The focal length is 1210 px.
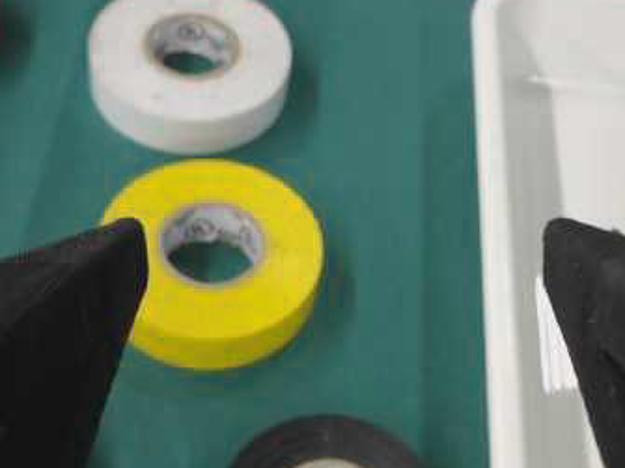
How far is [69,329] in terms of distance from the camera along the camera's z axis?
12.9 cm

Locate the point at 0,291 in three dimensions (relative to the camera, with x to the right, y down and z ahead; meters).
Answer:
(-0.031, 0.006, 0.121)

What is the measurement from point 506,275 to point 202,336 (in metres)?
0.096

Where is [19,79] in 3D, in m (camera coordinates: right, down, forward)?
(-0.109, -0.058, 0.454)

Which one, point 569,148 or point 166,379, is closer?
point 166,379

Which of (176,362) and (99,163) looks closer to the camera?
(176,362)

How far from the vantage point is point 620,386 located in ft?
0.427

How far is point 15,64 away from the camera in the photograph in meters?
0.458

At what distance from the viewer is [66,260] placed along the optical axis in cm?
13.3

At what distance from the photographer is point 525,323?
16.18 inches

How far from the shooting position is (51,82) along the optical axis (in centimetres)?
45.5

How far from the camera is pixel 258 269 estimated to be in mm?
393

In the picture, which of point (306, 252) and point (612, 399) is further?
point (306, 252)

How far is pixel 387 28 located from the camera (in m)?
0.496

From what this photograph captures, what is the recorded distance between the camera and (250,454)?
0.354 m

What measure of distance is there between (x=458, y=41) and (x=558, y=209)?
92mm

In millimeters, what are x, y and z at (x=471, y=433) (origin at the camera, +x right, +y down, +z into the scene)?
(50, 64, 385)

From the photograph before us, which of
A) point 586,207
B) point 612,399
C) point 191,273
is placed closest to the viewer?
point 612,399

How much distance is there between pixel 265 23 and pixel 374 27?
2.12 inches

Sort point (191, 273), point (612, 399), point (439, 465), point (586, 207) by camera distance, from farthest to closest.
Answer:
point (586, 207) > point (191, 273) > point (439, 465) > point (612, 399)

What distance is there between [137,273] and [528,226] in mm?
303

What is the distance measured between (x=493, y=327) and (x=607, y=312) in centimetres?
23.8
